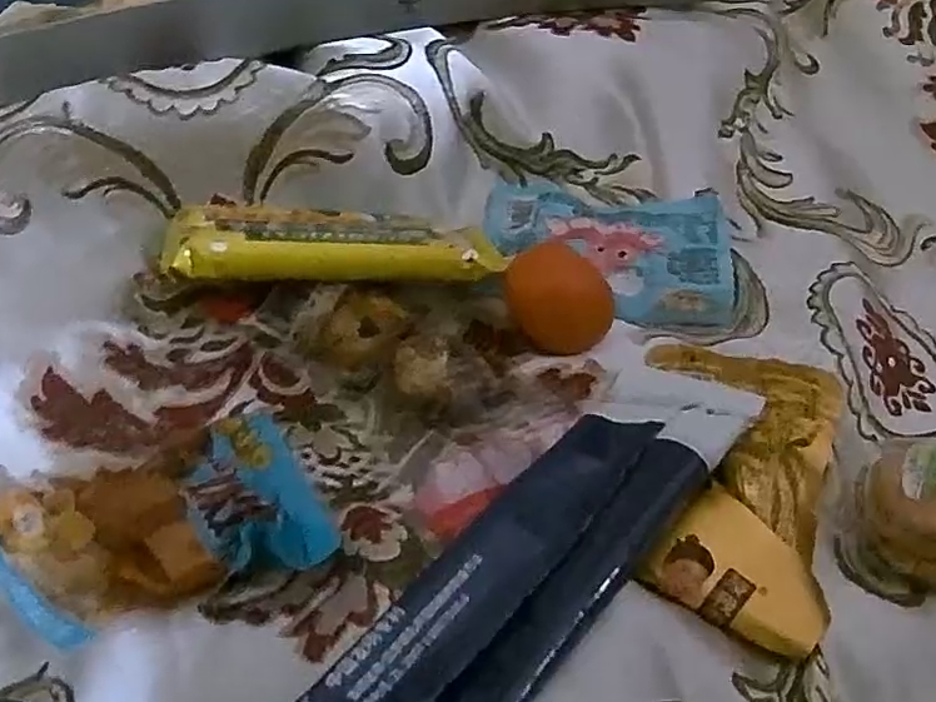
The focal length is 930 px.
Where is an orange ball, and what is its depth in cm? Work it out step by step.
Location: (559, 295)
Edge pixels: (513, 256), (599, 342)
Size in pixels = sqrt((599 - 513)**2 + (342 - 256)**2) = 122 px
Actual size ~ 3.7 cm
Distance from the camera = focal length * actual size / size in pixels = 930 * 3.7 / 122 = 28.2 cm
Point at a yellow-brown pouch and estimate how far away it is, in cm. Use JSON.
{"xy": [758, 517], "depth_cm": 21.5}
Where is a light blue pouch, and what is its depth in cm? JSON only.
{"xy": [657, 249], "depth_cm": 30.0}
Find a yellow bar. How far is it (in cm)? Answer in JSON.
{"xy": [332, 245], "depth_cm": 27.3}
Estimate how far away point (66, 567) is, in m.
0.211
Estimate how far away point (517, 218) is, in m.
0.318
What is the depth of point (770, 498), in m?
0.219
